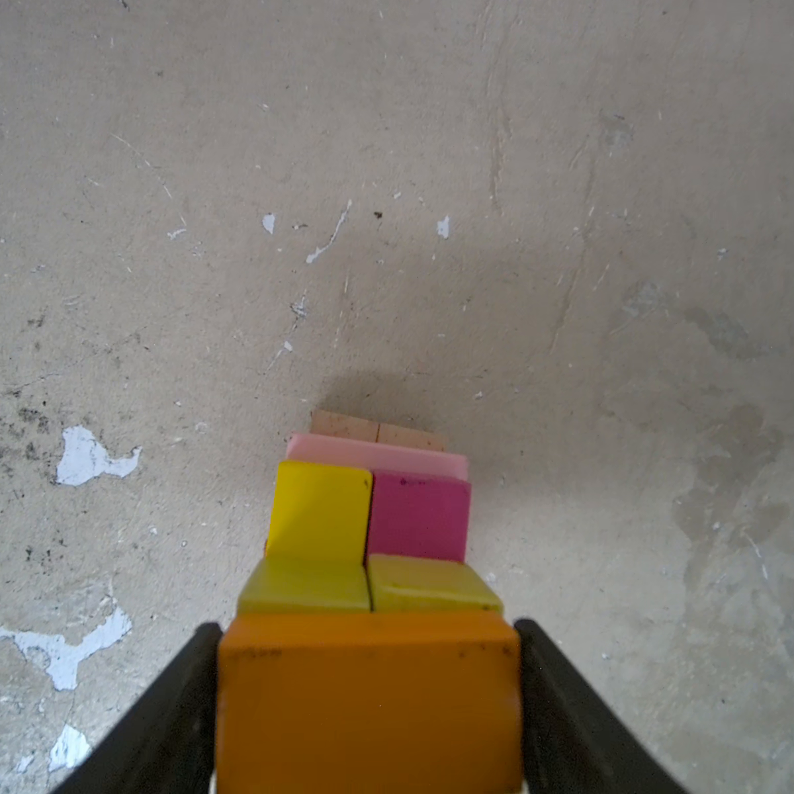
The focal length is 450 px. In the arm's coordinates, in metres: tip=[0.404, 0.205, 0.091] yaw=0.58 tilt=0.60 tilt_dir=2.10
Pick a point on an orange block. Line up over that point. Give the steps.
Orange block: pixel (377, 701)
Spot straight below the gripper: (360, 649)
Gap right in the picture ≈ 0.002 m
Gap up in the picture ≈ -0.004 m
Picture right, in the arm's axes = (cos(yaw), sin(yaw)) = (cos(0.58), sin(0.58)) = (0.836, 0.548)
Picture up, in the arm's axes = (-sin(yaw), cos(yaw)) = (-0.548, 0.836)
Move = gap right * picture right + gap up * picture up = 0.002 * (0.836, 0.548) + (-0.004) * (-0.548, 0.836) = (0.004, -0.002) m
New position = tip + move = (0.404, 0.205) + (0.004, -0.002) = (0.408, 0.203) m
Distance to move = sqrt(0.004^2 + (-0.002)^2) = 0.004 m
Lined up before the move (within 0.02 m)? 0.004 < 0.02, so yes
